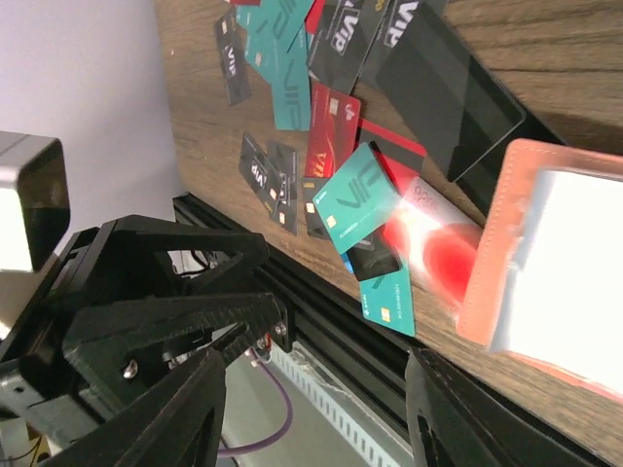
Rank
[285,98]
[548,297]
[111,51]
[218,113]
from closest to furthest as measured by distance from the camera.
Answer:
[548,297]
[285,98]
[218,113]
[111,51]

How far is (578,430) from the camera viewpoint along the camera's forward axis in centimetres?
19.3

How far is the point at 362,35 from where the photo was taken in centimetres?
24.1

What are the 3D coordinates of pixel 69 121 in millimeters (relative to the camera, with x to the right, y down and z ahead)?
(-368, -172, 576)

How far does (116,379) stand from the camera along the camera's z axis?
144 millimetres

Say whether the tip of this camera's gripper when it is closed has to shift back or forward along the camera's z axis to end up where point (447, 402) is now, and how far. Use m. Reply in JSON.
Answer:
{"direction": "back", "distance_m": 0.026}

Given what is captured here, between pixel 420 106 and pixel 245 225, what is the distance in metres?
0.29

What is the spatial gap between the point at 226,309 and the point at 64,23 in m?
0.59

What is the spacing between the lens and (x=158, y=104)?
64.4 cm

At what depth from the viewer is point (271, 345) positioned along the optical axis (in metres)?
0.48

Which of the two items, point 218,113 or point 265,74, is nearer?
point 265,74

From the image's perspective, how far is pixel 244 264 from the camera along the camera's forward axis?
8.42 inches

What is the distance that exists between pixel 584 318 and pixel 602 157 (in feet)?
0.22

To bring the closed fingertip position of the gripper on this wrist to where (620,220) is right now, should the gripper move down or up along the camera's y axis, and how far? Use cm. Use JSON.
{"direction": "up", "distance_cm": 3.9}

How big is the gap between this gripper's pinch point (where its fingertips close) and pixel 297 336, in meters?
0.34

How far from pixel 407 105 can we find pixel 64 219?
0.630 feet

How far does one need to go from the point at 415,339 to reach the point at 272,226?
197 millimetres

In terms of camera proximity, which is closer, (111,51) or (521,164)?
(521,164)

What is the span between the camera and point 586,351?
161 mm

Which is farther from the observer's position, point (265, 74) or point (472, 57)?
point (265, 74)

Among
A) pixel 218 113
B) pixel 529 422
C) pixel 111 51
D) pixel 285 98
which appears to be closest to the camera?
pixel 529 422

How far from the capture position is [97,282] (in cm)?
17.0

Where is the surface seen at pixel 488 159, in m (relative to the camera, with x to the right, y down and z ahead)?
(0.092, -0.039, 0.196)

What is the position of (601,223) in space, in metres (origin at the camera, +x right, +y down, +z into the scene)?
(0.110, -0.004, 0.141)

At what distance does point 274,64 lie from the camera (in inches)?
12.86

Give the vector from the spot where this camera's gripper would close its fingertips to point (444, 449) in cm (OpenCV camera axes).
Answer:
(2.7, 1.1, -1.6)

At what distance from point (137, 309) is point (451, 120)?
18.2cm
